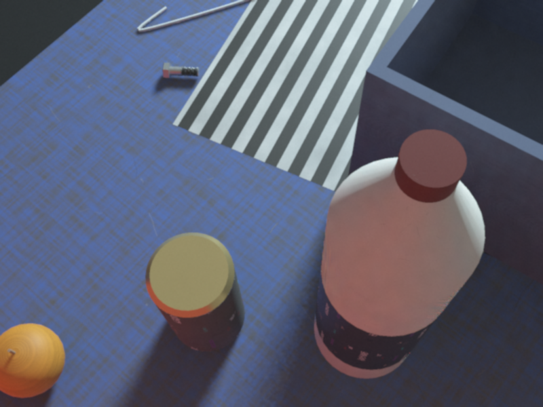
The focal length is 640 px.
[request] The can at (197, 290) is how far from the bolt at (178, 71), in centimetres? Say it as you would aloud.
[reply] thirty centimetres
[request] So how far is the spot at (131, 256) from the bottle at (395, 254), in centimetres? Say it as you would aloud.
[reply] thirty-four centimetres
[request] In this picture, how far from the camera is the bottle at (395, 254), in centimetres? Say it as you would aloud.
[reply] thirty-two centimetres
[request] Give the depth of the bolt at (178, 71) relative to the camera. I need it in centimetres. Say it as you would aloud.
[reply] sixty-eight centimetres
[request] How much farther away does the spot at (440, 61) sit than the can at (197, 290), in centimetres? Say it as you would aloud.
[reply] twenty-two centimetres
